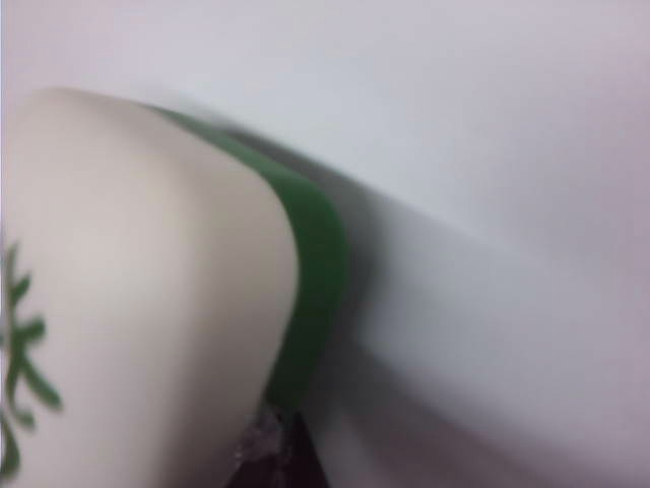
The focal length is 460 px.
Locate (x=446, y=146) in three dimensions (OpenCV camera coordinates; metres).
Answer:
(0.028, -0.023, 0.112)

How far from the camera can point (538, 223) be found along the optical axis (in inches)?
4.04

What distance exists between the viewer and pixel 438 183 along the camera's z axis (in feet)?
0.37

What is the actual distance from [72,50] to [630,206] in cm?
19.2

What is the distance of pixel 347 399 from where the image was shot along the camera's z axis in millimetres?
130

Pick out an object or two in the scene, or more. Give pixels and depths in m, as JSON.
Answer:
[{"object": "foam mahjong", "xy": [142, 285], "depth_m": 0.079}, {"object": "table", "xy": [488, 154], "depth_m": 0.107}]

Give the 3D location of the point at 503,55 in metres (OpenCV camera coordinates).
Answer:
(0.039, -0.042, 0.104)

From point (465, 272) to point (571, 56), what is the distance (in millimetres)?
52

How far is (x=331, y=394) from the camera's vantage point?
0.13m

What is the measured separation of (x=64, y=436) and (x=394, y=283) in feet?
0.26

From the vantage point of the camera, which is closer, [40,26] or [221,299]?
[221,299]

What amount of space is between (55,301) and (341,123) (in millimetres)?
79

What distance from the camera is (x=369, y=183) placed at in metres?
0.12

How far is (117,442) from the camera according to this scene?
0.266 ft

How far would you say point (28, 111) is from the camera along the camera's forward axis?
0.10 m

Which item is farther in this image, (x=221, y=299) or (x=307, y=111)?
(x=307, y=111)

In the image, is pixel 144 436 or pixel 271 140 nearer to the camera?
pixel 144 436

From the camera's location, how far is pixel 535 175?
103mm
